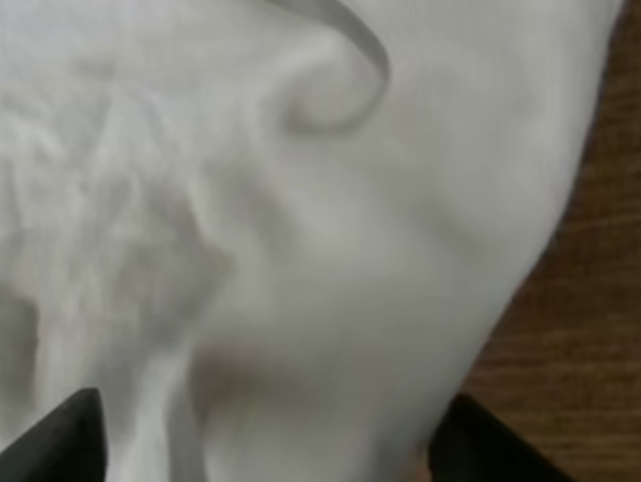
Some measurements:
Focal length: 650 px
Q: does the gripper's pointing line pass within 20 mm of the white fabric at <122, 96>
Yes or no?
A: no
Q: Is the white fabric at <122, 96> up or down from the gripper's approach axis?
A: up
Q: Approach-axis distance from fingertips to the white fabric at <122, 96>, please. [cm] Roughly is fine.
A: 4
